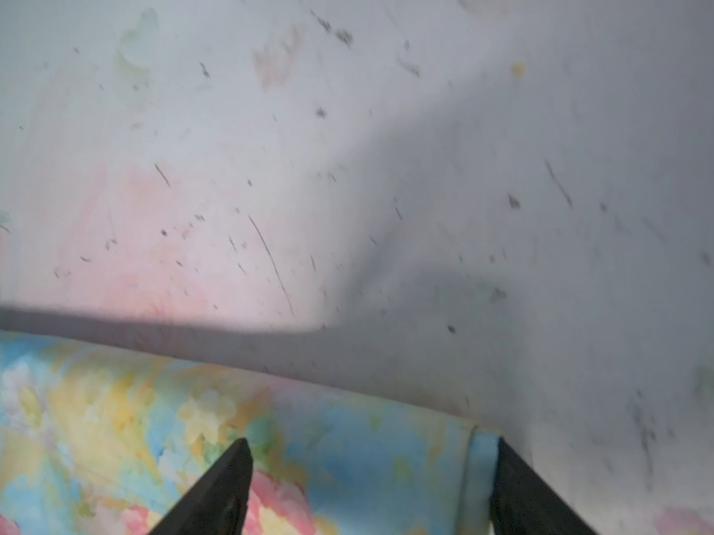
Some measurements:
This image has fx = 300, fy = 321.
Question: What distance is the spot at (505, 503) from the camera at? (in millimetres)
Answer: 75 mm

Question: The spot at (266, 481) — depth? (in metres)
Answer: 0.094 m

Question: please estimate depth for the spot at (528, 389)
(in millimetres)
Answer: 106 mm

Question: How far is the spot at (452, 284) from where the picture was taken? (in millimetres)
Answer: 117 mm

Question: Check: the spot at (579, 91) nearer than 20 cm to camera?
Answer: Yes

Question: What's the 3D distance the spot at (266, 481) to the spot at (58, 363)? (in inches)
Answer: 5.7 in

